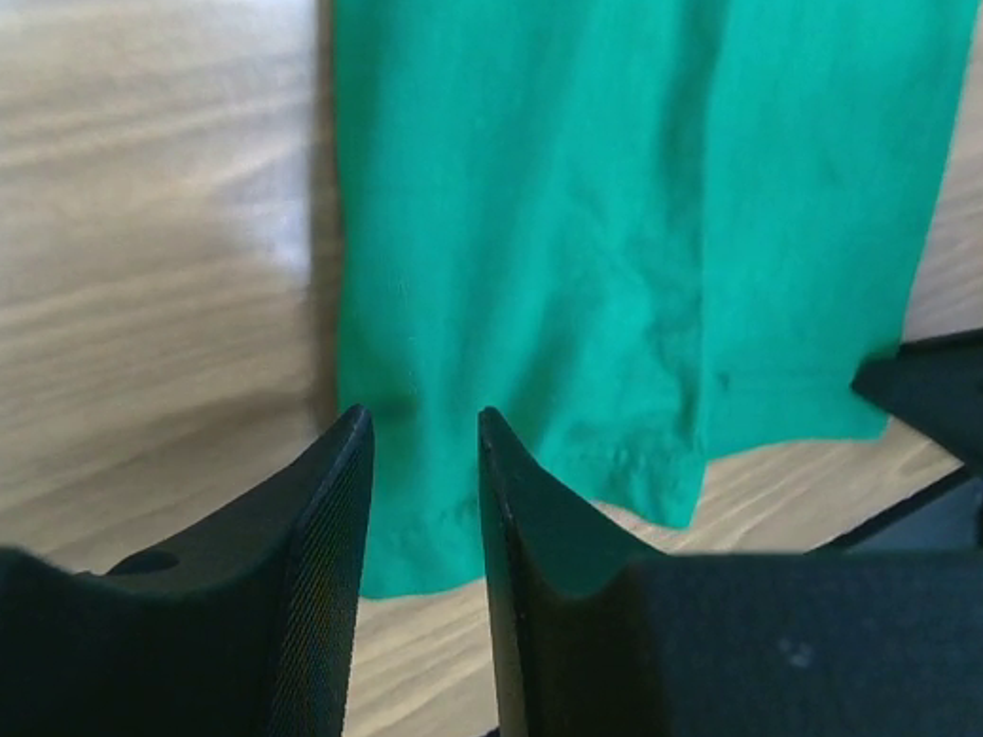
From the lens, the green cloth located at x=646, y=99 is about 18.5 cm away.
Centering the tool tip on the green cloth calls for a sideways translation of 5.5 cm to the right.
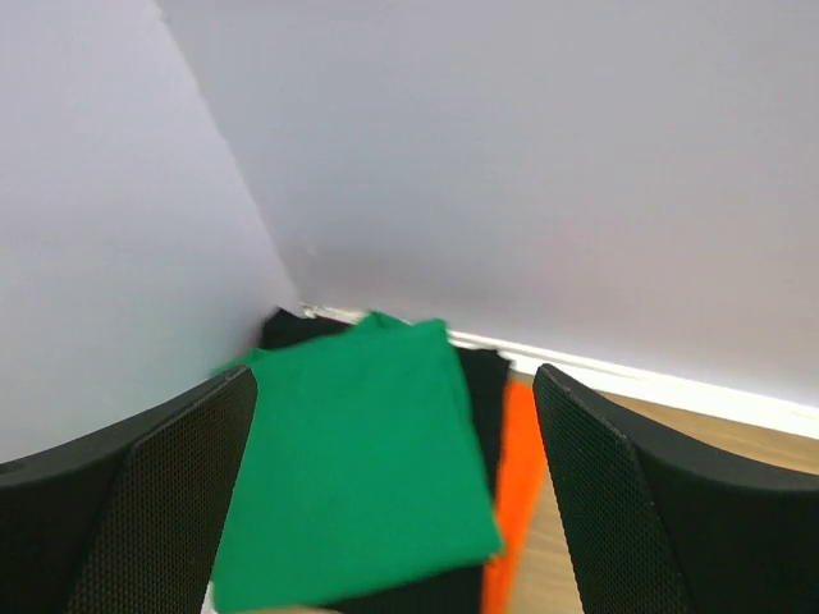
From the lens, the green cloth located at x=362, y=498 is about 38.8 cm away.
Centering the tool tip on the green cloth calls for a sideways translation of 3.2 cm to the left.
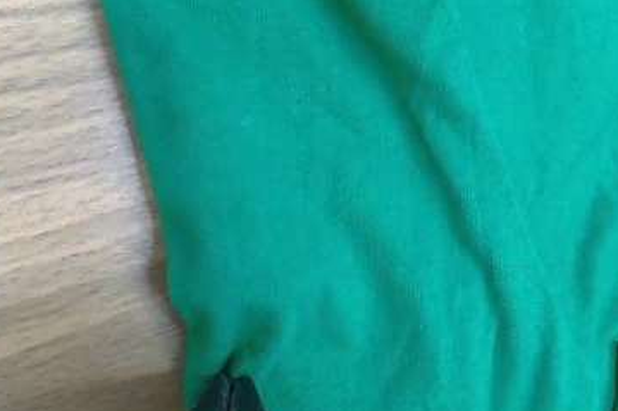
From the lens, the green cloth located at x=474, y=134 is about 15.6 cm away.
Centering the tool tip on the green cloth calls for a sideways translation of 5.6 cm to the right.
